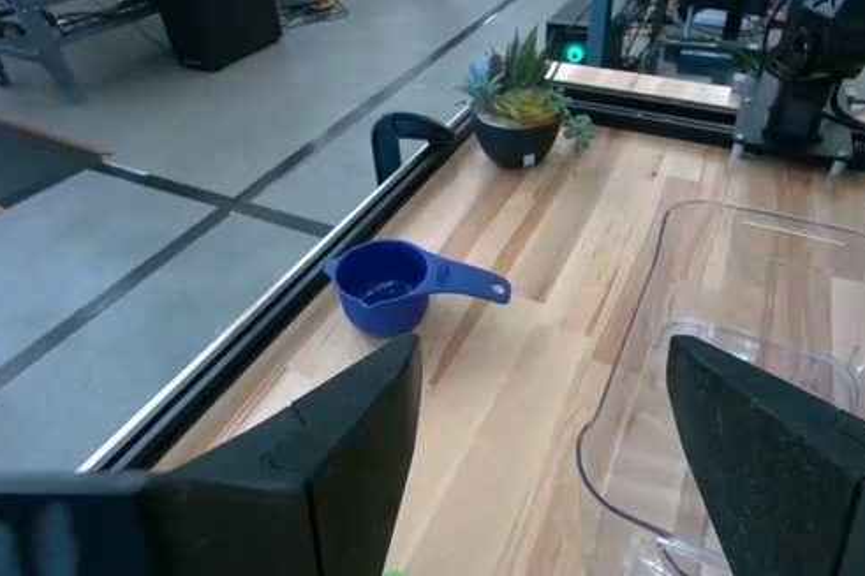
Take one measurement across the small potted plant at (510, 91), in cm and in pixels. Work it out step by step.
Real size ≈ 12.4 cm
Edges: (488, 55), (547, 152)
Apparent size = sqrt((547 - 488)^2 + (152 - 55)^2) = 114 px
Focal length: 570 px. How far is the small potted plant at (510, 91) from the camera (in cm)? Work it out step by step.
Distance = focal length * real size / apparent size = 570 * 12.4 / 114 = 62.0 cm
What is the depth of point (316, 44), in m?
3.604
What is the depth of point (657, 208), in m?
0.586
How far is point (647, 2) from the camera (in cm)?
226.9
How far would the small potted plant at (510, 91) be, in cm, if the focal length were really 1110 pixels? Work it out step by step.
Distance = focal length * real size / apparent size = 1110 * 12.4 / 114 = 120.7 cm
